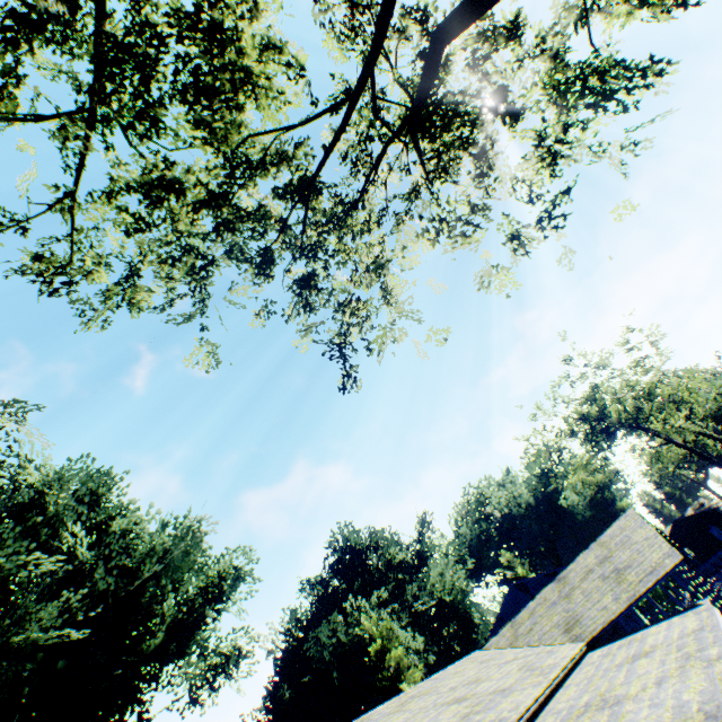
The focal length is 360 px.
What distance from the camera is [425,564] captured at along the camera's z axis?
5144 cm

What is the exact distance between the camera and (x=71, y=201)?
9570mm

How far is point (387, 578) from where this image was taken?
163 ft

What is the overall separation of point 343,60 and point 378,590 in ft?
160

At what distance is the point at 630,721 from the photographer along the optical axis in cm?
530

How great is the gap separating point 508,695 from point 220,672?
104ft

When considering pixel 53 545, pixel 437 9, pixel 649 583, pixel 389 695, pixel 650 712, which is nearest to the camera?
pixel 650 712

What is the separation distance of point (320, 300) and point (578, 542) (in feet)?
302

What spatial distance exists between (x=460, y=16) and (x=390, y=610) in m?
50.1

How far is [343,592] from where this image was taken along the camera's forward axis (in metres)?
47.8

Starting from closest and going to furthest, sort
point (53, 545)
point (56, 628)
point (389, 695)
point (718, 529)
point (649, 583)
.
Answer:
point (649, 583), point (56, 628), point (53, 545), point (389, 695), point (718, 529)

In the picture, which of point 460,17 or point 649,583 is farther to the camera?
point 649,583

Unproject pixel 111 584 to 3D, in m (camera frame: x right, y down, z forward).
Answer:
(-18.49, 16.57, 26.72)

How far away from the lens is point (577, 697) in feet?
25.5

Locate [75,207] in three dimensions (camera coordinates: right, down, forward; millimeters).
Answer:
(-7767, -4182, 9805)

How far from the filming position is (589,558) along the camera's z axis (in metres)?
16.5

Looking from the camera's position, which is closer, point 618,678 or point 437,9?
point 618,678

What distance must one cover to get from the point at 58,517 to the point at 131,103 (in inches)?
1065

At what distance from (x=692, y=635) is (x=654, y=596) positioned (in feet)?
186

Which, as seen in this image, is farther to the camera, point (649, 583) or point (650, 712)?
point (649, 583)

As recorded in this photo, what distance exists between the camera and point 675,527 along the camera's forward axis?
176ft

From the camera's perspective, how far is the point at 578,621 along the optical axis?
44.5 feet

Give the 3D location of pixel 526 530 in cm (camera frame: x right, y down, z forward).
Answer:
(3434, 3527, 7500)
